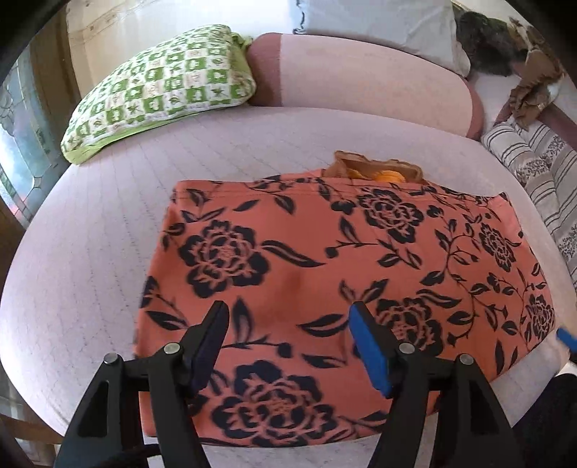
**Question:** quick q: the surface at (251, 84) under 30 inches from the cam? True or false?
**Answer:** true

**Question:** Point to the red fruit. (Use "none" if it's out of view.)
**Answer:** none

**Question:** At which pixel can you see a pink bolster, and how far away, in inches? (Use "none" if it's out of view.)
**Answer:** (359, 80), 17.6 inches

